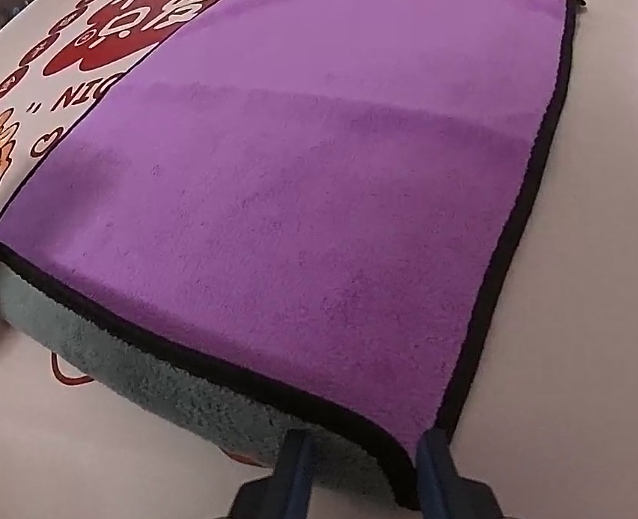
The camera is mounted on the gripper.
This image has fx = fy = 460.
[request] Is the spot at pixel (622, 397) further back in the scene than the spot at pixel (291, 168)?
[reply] no
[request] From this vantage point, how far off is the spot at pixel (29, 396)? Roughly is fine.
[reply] 0.18 m
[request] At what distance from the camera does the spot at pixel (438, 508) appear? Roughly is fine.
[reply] 0.08 m
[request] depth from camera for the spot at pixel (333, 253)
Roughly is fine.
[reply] 0.18 m
